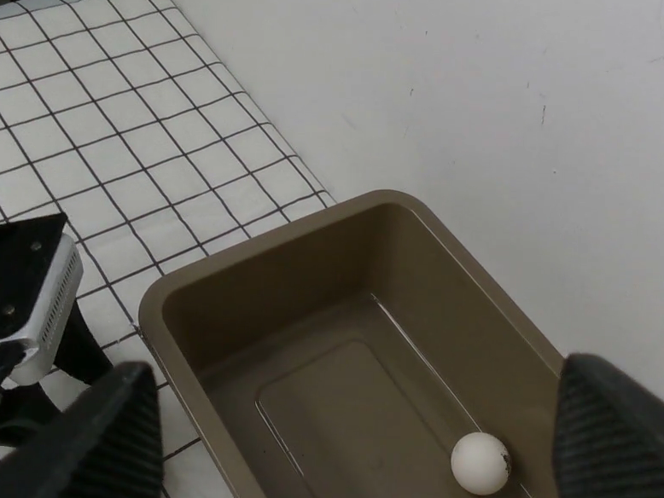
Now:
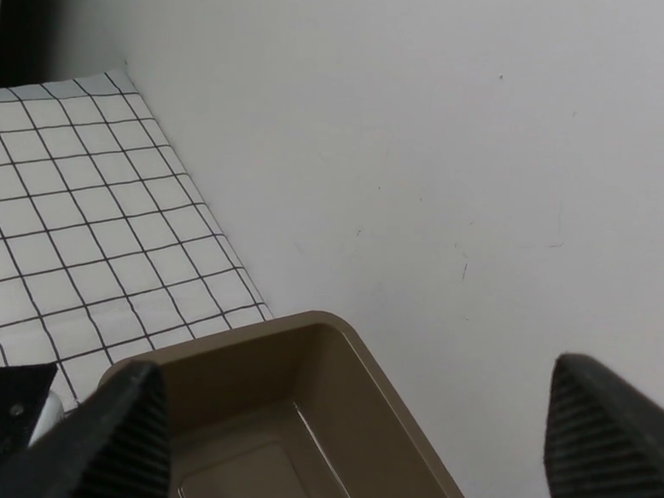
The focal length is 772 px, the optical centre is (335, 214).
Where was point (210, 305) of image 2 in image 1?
[264, 202]
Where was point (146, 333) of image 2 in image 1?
[198, 242]
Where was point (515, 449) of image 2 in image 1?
[633, 315]
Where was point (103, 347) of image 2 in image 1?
[154, 263]
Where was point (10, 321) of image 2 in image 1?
hidden
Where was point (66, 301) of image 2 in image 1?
[107, 220]
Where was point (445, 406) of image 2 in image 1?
[541, 275]
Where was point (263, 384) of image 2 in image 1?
[332, 279]
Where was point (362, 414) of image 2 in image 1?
[447, 297]
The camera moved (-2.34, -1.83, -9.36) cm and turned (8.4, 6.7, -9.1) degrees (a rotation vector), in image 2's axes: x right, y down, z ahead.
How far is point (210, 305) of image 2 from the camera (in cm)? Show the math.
Same point in image 1: (264, 202)
Lens distortion: small
Without the rotation = (264, 202) rotated by (-8.4, -6.7, 9.1) degrees = (165, 297)
Parallax in x = 165 - 210 = -45 px
Pixels from centre = 165 - 335 = -170 px
Depth = (focal length * move right - pixels from centre * move ahead) / parallax = (772 * (-2.34) - (-170) * (-9.36)) / (-45) = (-1806.48 - 1591.2) / (-45) = -3397.68 / (-45) = 75.5 cm
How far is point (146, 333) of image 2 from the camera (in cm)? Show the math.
Same point in image 1: (198, 242)
Lens distortion: small
Without the rotation = (198, 242) rotated by (-8.4, -6.7, 9.1) degrees = (88, 328)
Parallax in x = 88 - 146 = -58 px
Pixels from centre = 88 - 335 = -247 px
Depth = (focal length * move right - pixels from centre * move ahead) / parallax = (772 * (-2.34) - (-247) * (-9.36)) / (-58) = (-1806.48 - 2311.92) / (-58) = -4118.4 / (-58) = 71.0 cm
